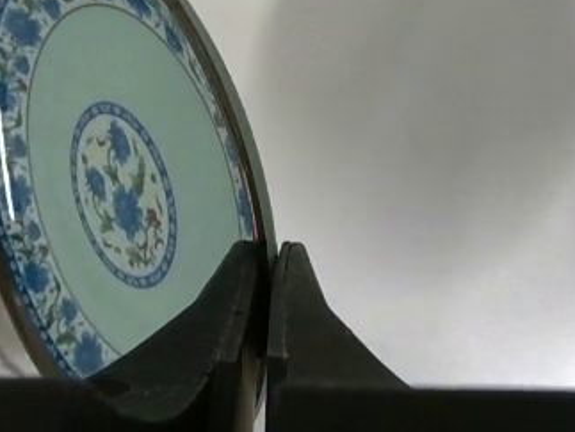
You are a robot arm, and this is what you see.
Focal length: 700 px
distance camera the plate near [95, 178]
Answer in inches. 7.4 inches
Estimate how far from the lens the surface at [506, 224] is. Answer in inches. 10.7 inches
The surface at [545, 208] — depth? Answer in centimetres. 26.3 centimetres
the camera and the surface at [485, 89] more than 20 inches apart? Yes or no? no
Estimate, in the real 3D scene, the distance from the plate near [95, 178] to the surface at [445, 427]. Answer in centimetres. 16.6 centimetres
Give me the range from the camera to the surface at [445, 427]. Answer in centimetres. 3.3 centimetres
